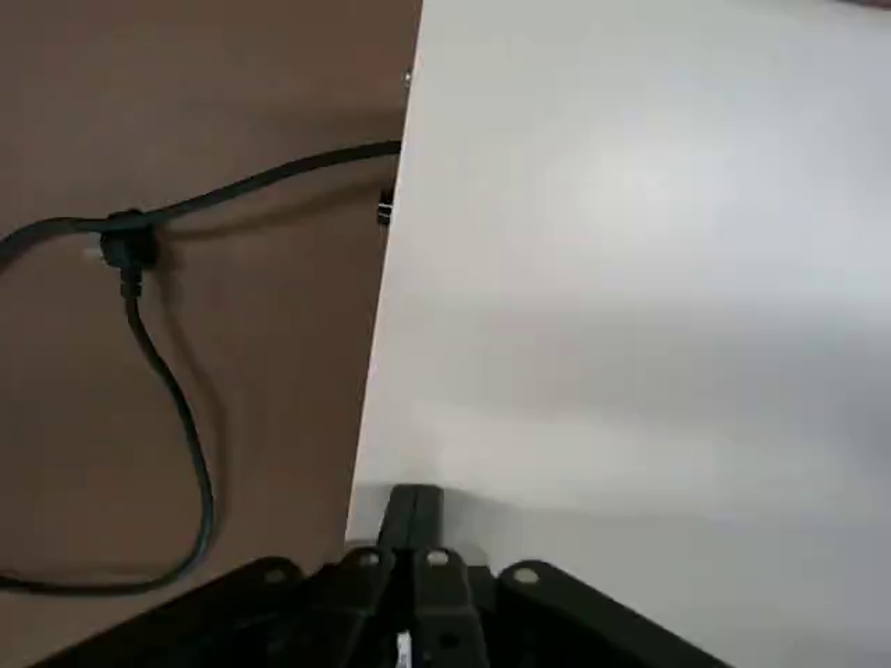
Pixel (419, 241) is 0.000 meters above the table.
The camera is 0.143 meters above the table.
